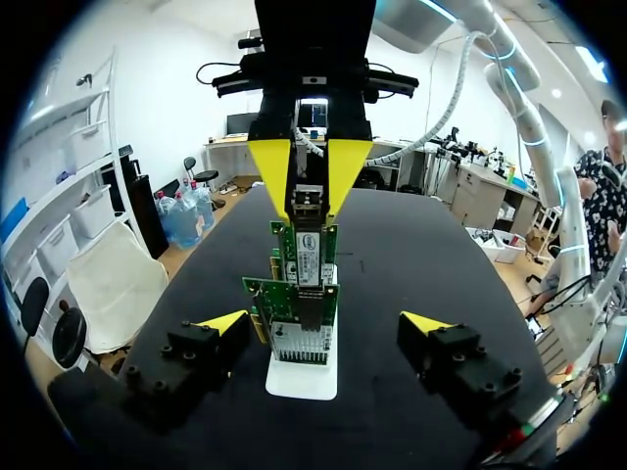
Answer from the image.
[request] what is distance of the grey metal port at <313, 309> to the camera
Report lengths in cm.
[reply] 12.6 cm
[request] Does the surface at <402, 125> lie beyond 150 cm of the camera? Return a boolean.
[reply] True
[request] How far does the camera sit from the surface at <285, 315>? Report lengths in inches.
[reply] 5.8 in
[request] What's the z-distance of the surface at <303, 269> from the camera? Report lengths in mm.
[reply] 112 mm
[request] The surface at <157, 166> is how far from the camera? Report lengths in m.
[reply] 1.558 m
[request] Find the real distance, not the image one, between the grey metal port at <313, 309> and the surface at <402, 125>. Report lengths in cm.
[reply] 311.7 cm
